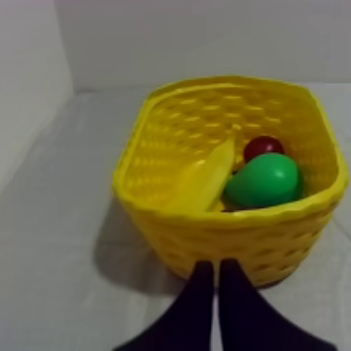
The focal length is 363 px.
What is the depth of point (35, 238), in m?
0.372
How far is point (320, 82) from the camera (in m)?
0.633
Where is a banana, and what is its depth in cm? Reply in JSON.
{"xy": [202, 177], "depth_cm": 38.6}
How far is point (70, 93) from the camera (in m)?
0.665
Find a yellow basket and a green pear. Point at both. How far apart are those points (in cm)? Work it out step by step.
Yellow basket: pixel (174, 224), depth ≈ 24.4 cm
Green pear: pixel (265, 180), depth ≈ 33.9 cm
Offset in the image plane ≈ 8.3 cm
Depth offset = 33.9 - 24.4 = 9.5 cm
Total distance = sqrt(offset in the image plane^2 + depth offset^2) = sqrt(8.3^2 + 9.5^2) = 12.6 cm
